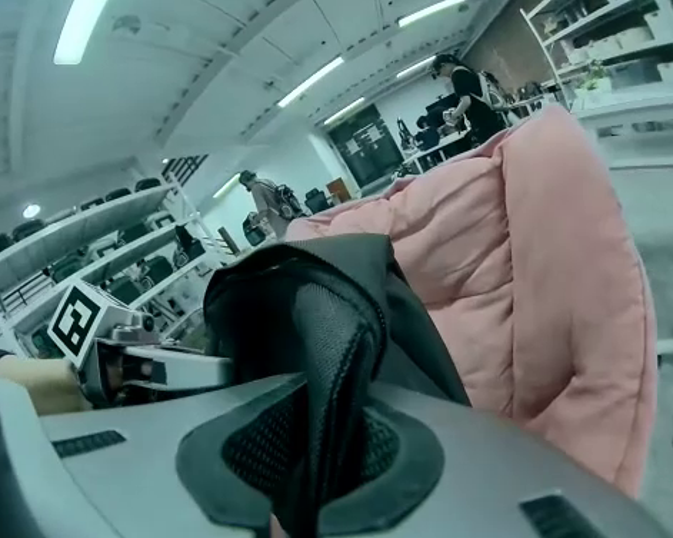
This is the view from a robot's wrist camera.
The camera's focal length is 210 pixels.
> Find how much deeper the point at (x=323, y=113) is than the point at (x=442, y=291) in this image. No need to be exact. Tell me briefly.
About 441cm.
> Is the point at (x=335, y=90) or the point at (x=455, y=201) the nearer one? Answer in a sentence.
The point at (x=455, y=201) is closer to the camera.
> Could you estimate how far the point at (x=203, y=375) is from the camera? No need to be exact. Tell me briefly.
Somewhere near 16cm.
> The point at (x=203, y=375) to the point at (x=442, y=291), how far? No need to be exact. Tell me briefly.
Just about 37cm.
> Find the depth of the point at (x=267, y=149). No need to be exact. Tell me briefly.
Close to 444cm.
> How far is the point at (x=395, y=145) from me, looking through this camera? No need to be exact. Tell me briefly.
529cm.
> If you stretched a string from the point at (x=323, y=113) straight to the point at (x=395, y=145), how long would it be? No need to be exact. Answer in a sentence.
I get 205cm.
